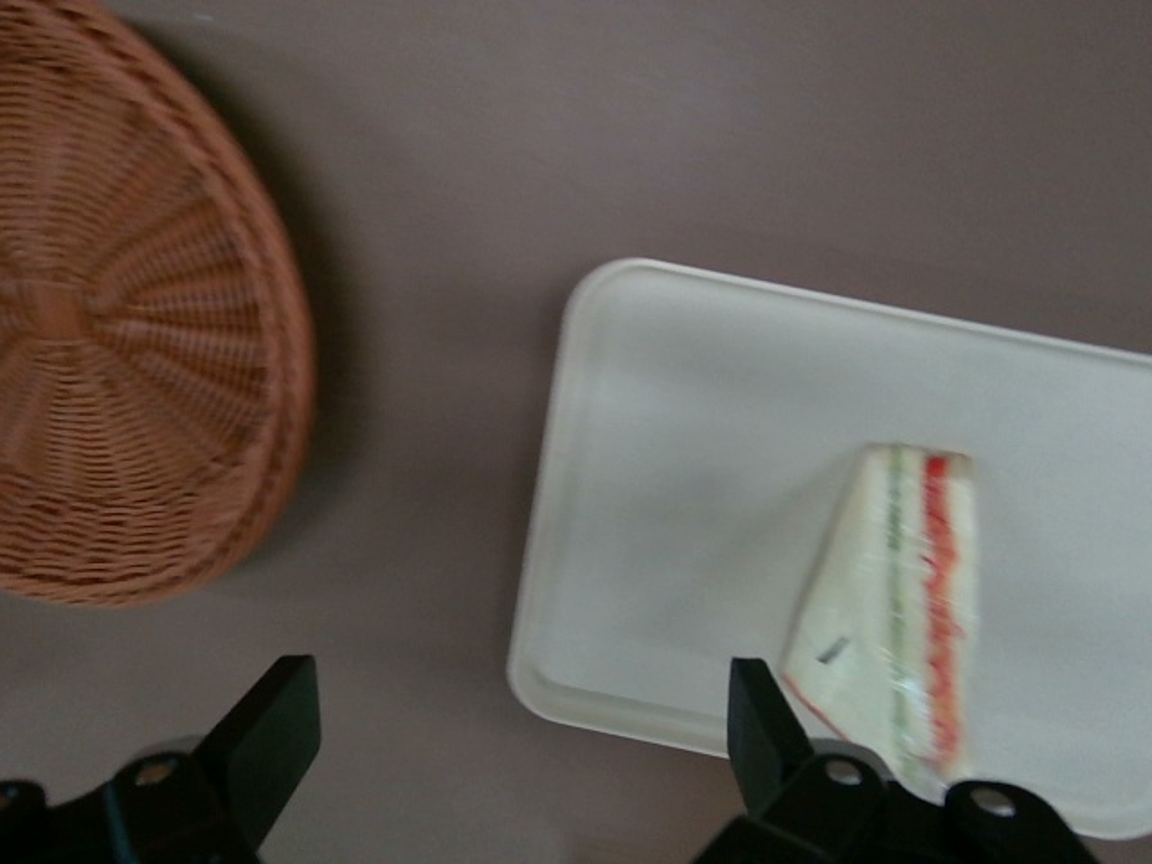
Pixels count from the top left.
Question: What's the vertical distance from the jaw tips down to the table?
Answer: The tips are 19.7 cm up.

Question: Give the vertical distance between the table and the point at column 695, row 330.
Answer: Its height is 0.0 cm.

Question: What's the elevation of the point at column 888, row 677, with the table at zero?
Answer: Its height is 2.3 cm.

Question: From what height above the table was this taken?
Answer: The camera is at 33.1 cm.

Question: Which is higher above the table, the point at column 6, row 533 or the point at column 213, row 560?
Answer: The point at column 213, row 560 is higher.

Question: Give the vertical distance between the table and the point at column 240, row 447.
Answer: It's 2.0 cm up.

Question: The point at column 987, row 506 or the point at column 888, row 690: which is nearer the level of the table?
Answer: It's the point at column 987, row 506.

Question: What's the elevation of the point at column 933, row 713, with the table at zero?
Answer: It's 3.6 cm up.

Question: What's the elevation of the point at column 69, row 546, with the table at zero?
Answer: Its height is 3.1 cm.

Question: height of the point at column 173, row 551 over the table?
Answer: It's 4.0 cm up.

